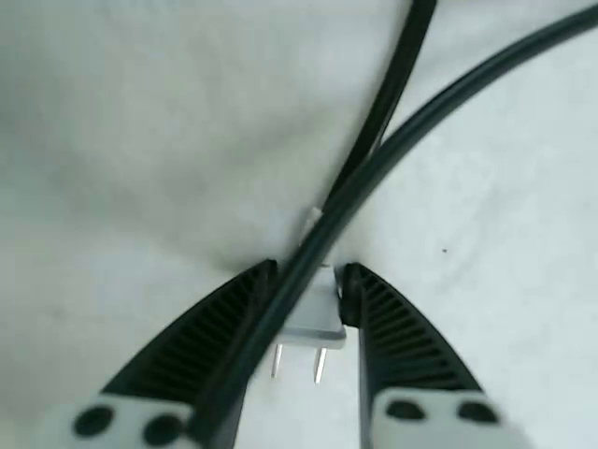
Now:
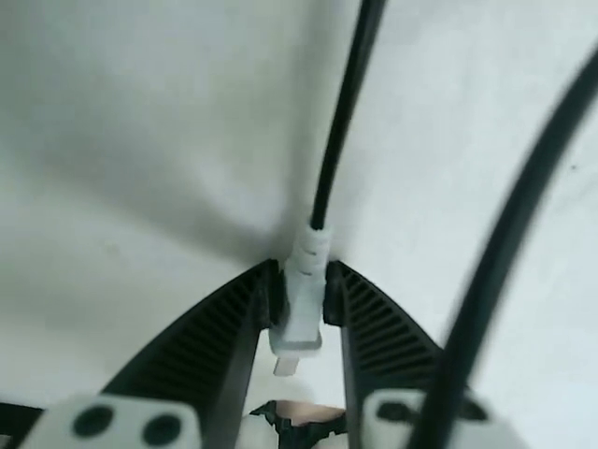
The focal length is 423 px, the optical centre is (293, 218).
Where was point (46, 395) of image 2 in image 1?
out of view
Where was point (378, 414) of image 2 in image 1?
on the gripper
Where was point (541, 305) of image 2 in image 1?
hidden
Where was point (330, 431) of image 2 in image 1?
out of view
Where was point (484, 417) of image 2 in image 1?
on the gripper
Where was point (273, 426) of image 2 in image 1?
out of view
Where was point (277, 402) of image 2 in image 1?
out of view
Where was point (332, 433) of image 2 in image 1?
out of view
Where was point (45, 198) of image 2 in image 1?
out of view
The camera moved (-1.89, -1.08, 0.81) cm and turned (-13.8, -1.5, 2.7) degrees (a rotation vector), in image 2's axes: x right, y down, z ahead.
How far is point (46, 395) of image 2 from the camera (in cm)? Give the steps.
Match in image 1: out of view, so can't triangulate
Depth by eye ≈ 20.1 cm
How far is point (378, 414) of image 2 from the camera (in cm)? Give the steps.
Match in image 1: it moves with the camera, so can't triangulate
Depth by eye ≈ 7.5 cm
